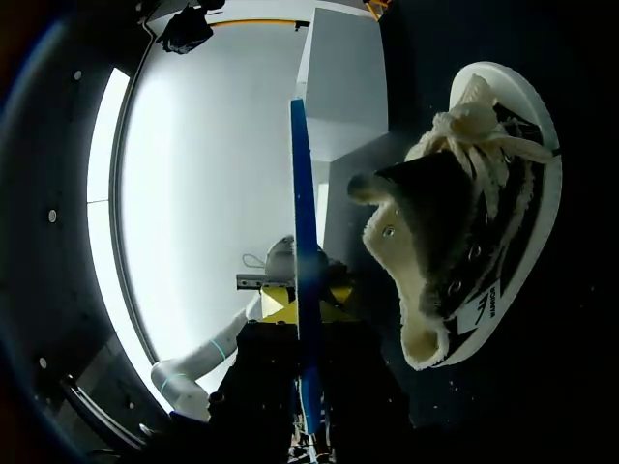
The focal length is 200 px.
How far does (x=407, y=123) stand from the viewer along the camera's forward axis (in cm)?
23.6

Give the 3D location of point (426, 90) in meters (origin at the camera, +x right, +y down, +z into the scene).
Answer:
(0.146, -0.177, 0.184)

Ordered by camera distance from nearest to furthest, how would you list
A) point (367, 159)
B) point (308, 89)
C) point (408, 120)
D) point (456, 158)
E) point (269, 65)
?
point (456, 158) → point (408, 120) → point (308, 89) → point (367, 159) → point (269, 65)

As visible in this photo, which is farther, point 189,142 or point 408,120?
point 189,142

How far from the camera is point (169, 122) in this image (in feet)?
3.943

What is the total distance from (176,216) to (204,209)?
0.265 metres

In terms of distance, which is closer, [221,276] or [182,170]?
[182,170]

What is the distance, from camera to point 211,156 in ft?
4.383

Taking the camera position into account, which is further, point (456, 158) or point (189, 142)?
point (189, 142)

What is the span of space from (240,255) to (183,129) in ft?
3.726

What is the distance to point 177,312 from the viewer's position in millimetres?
1450

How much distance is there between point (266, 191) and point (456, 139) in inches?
57.72

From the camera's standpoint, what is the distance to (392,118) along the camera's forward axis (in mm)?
275

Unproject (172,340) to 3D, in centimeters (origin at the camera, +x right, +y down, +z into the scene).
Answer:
(-136.6, 109.8, 145.1)

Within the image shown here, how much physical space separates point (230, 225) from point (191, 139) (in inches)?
30.17

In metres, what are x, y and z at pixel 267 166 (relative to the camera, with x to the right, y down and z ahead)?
(-0.319, -0.461, 1.426)

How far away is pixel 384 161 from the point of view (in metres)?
0.312

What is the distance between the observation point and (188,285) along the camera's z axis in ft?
4.866

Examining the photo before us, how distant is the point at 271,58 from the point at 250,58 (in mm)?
171

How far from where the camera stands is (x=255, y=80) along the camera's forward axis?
1243 mm

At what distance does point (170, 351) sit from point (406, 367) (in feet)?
7.529

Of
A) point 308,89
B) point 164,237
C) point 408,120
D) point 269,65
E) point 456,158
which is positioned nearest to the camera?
point 456,158

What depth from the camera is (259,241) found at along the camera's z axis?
152.7 centimetres
